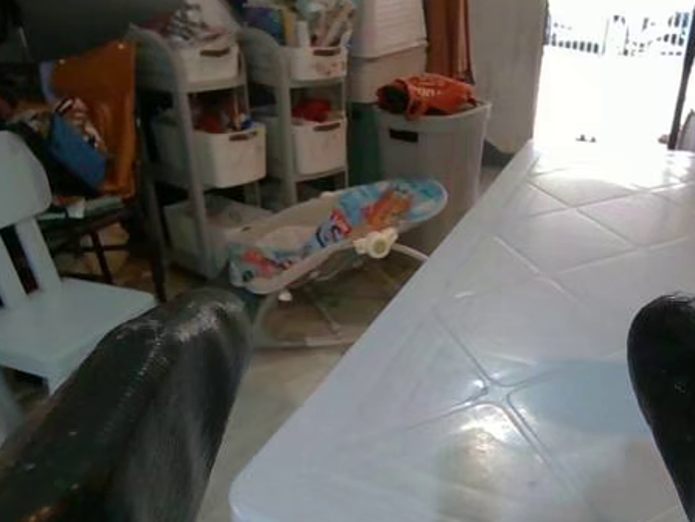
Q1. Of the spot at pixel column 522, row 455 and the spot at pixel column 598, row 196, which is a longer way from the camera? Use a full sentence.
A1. Between the spot at pixel column 522, row 455 and the spot at pixel column 598, row 196, the one lying at greater depth is the spot at pixel column 598, row 196.

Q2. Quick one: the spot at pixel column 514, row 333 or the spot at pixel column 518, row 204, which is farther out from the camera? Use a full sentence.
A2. Of the two, the spot at pixel column 518, row 204 and the spot at pixel column 514, row 333, the farther is the spot at pixel column 518, row 204.

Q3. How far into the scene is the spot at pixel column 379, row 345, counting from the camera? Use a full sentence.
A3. The depth of the spot at pixel column 379, row 345 is 38.7 centimetres.

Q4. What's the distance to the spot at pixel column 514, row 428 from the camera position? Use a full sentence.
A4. The depth of the spot at pixel column 514, row 428 is 31.3 centimetres.

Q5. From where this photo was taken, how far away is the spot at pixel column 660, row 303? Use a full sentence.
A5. The image puts the spot at pixel column 660, row 303 at a depth of 9.8 centimetres.

